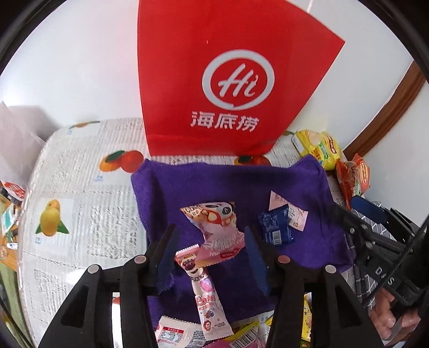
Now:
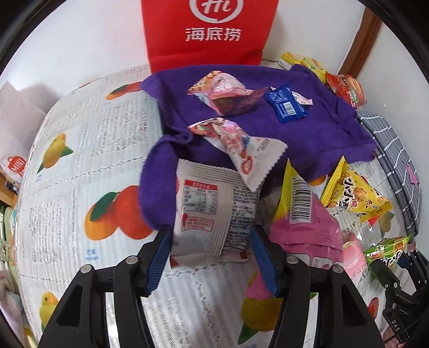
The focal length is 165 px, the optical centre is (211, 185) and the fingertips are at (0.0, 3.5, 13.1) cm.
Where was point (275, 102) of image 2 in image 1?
[265, 230]
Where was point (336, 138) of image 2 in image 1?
[316, 258]
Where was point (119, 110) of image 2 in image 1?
[111, 198]
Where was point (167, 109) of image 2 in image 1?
[155, 239]
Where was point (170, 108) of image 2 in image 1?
[158, 233]
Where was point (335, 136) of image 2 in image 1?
[316, 257]
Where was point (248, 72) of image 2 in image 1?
[249, 175]
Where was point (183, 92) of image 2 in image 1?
[176, 205]
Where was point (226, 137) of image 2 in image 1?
[199, 297]
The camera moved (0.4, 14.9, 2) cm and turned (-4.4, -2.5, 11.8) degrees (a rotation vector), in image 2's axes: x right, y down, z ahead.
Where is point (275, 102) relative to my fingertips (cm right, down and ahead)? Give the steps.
Match in image 1: (265, 230)
Lens distortion: too large to triangulate
Depth by eye ≈ 20.3 cm
Right of the camera ≈ 9.3 cm
Down from the camera ≈ -12.1 cm
From the fingertips = (right, down, depth) - fingertips = (9.3, -12.1, 20.3) - (0.0, 3.5, 13.1) = (9.3, -15.6, 7.2) cm
If I closed now, would that point be between the fingertips? no
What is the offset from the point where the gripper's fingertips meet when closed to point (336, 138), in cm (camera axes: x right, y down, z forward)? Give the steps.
Match in image 1: (316, 258)
Lens distortion: too large to triangulate
Depth by eye ≈ 20.9 cm
Right of the camera ≈ 21.2 cm
Down from the camera ≈ -8.0 cm
From the fingertips = (right, down, depth) - fingertips = (21.2, -8.0, 20.9) - (0.0, 3.5, 13.1) = (21.2, -11.5, 7.8) cm
If I closed now, would that point be between the fingertips? no
